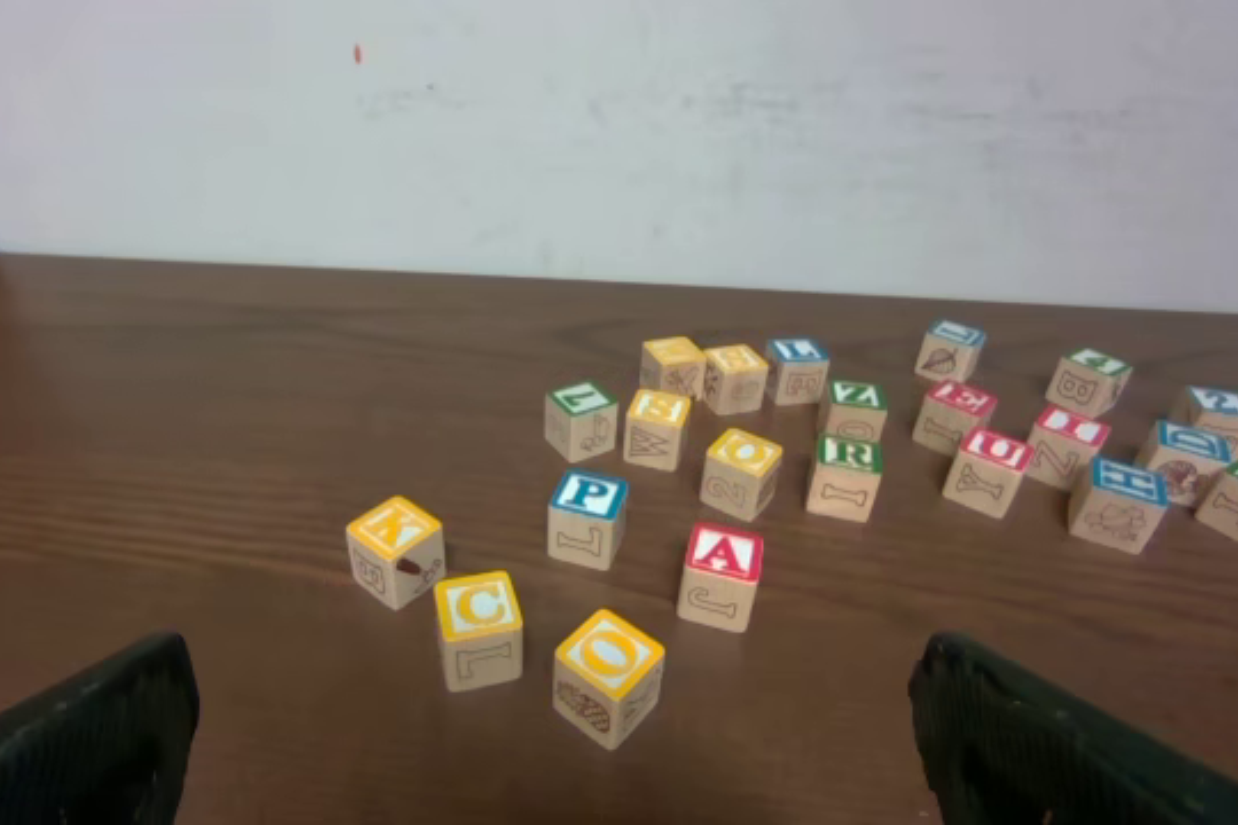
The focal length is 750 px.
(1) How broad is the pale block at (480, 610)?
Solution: The pale block at (480, 610): about 1.2 inches.
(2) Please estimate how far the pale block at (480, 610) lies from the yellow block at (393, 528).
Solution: About 2.4 inches, straight-line.
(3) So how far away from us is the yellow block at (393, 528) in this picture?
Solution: The yellow block at (393, 528) sits about 12.4 inches away.
